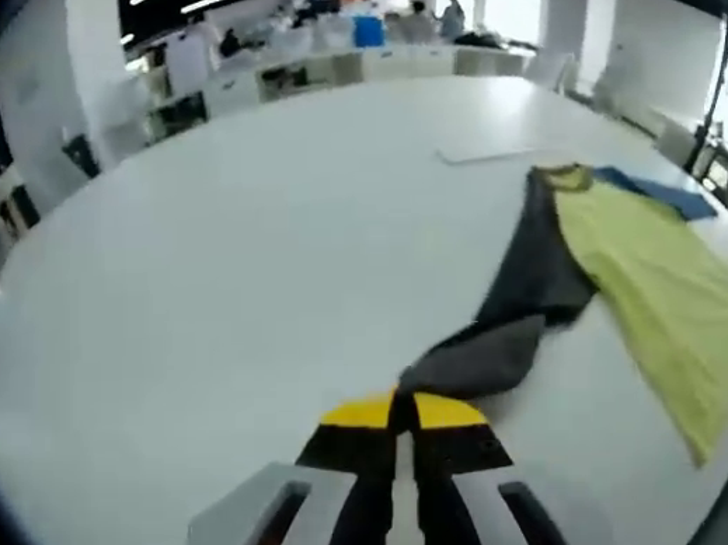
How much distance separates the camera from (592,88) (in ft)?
7.631

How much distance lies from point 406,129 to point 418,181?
195 mm

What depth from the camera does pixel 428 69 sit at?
75.81 inches

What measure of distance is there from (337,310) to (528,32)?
5.303m

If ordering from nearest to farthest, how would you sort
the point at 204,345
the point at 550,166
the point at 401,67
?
the point at 204,345, the point at 550,166, the point at 401,67

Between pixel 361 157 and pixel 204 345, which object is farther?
pixel 361 157

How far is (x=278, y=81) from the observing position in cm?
351.0

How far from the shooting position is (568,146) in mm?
456

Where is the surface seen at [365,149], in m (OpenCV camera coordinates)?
(-0.001, -0.201, 0.460)

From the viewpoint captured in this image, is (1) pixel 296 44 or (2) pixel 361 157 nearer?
(2) pixel 361 157

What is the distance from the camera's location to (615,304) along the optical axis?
213mm

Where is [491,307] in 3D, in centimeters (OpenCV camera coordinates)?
(10.8, 3.0, 23.6)

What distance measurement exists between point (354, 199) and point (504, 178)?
21.5cm

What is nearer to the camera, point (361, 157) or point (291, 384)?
point (291, 384)

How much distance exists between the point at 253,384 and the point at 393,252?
0.180 meters

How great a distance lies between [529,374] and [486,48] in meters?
2.756

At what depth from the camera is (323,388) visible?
0.210 meters

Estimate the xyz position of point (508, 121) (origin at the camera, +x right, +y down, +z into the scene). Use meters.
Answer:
(0.307, -0.334, 0.537)

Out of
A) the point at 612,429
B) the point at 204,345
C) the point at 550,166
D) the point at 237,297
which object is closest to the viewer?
the point at 612,429

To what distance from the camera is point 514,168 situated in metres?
0.395

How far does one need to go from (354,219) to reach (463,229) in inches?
4.85

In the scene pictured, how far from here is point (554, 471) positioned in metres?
0.141

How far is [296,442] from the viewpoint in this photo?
183 millimetres
